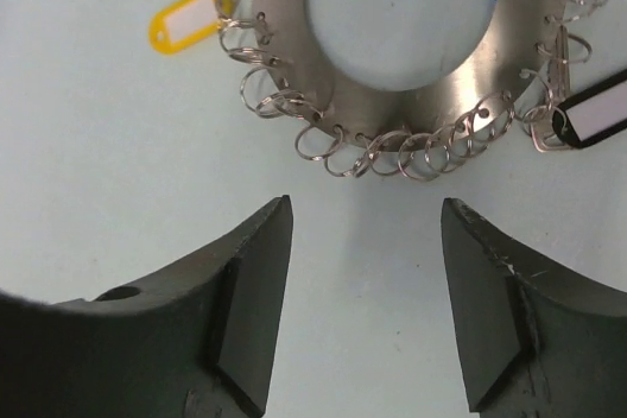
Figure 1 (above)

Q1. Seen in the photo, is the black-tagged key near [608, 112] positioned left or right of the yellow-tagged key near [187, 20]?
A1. right

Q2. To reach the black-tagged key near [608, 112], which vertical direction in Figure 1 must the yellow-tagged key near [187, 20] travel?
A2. down

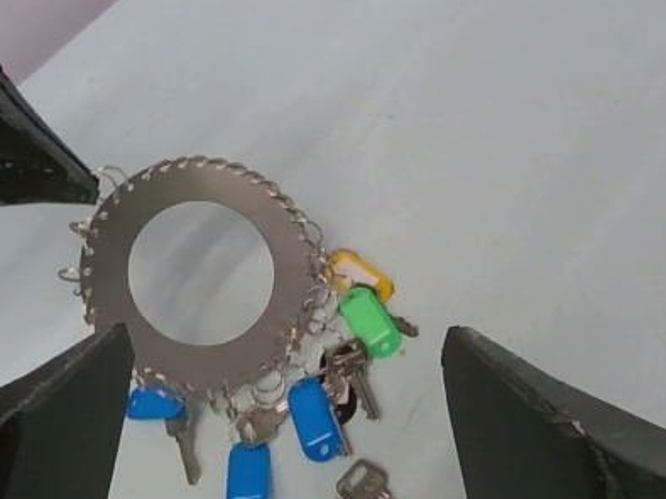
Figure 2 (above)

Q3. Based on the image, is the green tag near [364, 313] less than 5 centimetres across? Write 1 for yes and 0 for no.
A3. 1

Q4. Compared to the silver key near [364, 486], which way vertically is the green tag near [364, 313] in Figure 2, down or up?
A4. up

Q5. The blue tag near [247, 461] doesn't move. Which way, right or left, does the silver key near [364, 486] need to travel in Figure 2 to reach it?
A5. left

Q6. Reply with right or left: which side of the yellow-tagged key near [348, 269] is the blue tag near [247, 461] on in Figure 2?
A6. left

